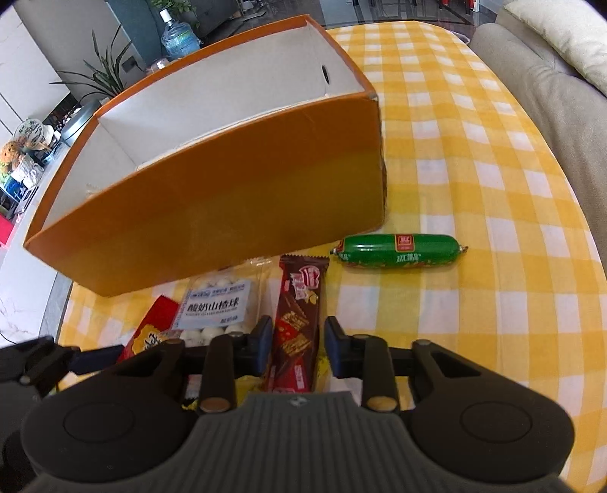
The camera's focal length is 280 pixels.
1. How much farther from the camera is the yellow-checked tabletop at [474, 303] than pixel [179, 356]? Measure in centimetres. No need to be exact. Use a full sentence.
With pixel [179, 356] set to zero depth, the yellow-checked tabletop at [474, 303] sits at 8 cm.
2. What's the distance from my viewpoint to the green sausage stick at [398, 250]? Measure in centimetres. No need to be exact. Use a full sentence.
Looking through the camera, the green sausage stick at [398, 250] is about 18 cm away.
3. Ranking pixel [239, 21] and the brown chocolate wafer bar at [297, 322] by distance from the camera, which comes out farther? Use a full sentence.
Between the brown chocolate wafer bar at [297, 322] and pixel [239, 21], the one that lies farther from the camera is pixel [239, 21].
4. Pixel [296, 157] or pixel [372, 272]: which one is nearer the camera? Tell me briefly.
Depth-wise, of pixel [296, 157] and pixel [372, 272], the nearer is pixel [296, 157].
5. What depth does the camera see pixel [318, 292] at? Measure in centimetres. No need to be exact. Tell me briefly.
From the lens, pixel [318, 292] is about 18 cm away.
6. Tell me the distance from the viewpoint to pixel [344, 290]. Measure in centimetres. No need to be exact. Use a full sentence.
Relative to the camera, pixel [344, 290] sits at a depth of 20 cm.
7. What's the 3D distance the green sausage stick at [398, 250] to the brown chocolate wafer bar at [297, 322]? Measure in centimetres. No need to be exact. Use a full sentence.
The distance from the green sausage stick at [398, 250] to the brown chocolate wafer bar at [297, 322] is 8 cm.
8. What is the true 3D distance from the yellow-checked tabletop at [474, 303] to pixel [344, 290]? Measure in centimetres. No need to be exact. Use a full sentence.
The distance from the yellow-checked tabletop at [474, 303] to pixel [344, 290] is 9 cm.
